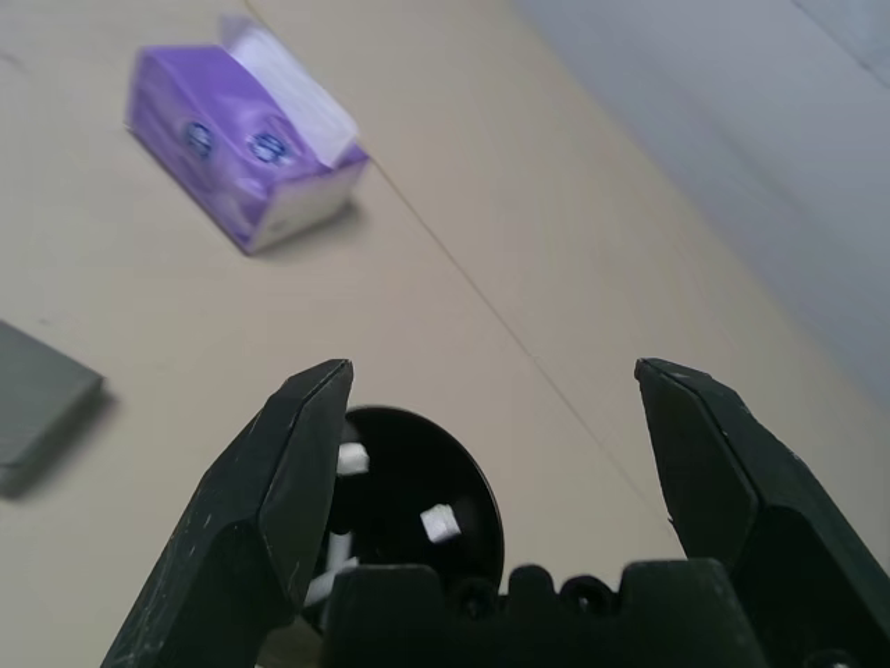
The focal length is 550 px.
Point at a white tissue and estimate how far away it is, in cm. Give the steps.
Position in the image: (320, 118)
Edges: (273, 96), (302, 68)
Size in pixels = sqrt((302 - 273)**2 + (96 - 68)**2) = 40 px
Real size ~ 2.5 cm
Distance from the camera = focal length * real size / size in pixels = 550 * 2.5 / 40 = 34.4 cm
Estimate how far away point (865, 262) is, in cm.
104.7
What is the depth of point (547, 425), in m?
0.418
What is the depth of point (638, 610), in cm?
5.7
